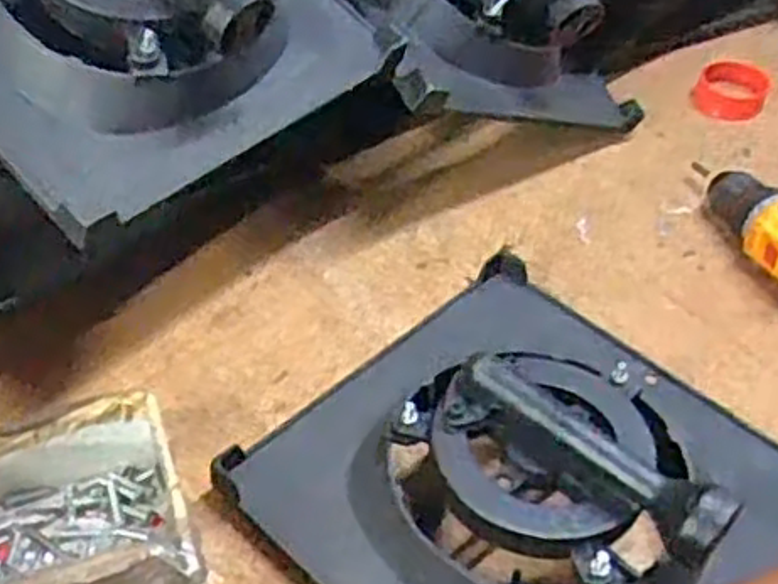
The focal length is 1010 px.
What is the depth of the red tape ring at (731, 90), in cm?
98.7
